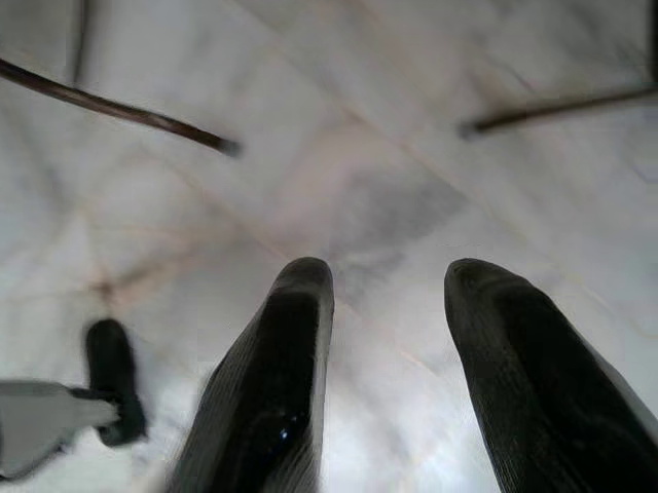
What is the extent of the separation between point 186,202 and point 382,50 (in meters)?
0.468

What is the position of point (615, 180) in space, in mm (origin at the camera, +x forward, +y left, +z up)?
(776, -540, 116)

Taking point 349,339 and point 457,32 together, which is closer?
point 349,339

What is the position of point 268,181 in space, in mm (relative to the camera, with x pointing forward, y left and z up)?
(677, 98, 99)

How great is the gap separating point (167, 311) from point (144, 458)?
22.7 cm

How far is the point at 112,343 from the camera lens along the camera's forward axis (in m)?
0.631

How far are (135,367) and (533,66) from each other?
0.917 meters

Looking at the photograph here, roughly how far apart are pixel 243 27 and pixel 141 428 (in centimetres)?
73.2

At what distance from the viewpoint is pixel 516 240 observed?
0.666m

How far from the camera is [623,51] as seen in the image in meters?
0.843

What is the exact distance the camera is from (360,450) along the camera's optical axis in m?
0.630

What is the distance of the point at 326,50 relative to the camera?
30.84 inches

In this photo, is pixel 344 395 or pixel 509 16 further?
pixel 509 16

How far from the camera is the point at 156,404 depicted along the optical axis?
643 millimetres

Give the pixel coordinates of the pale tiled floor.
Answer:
(338, 124)

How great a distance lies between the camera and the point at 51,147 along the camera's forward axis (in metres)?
0.742

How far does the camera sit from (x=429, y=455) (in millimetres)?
625

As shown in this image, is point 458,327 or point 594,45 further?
point 594,45
